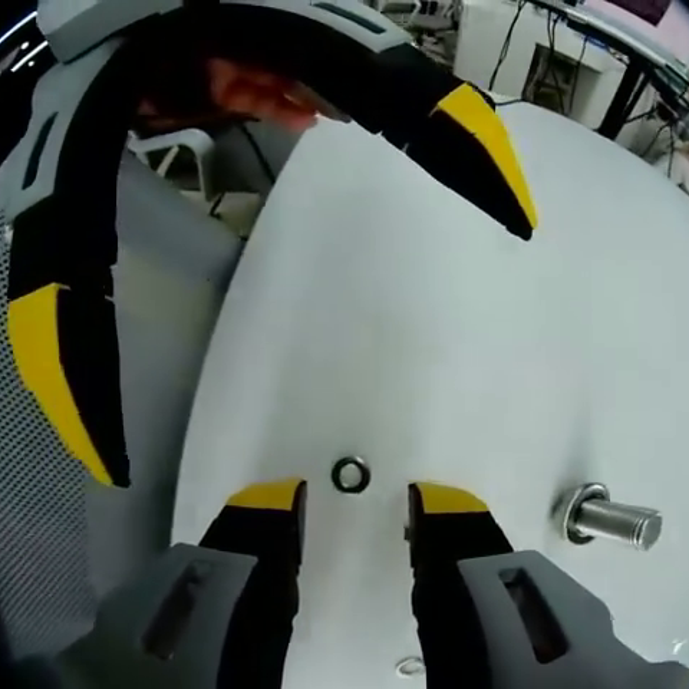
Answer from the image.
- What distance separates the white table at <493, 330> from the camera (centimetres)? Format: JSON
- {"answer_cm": 15.4}
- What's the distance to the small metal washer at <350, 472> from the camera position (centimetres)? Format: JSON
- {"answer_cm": 14.2}
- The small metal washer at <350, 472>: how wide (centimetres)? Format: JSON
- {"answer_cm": 1.9}
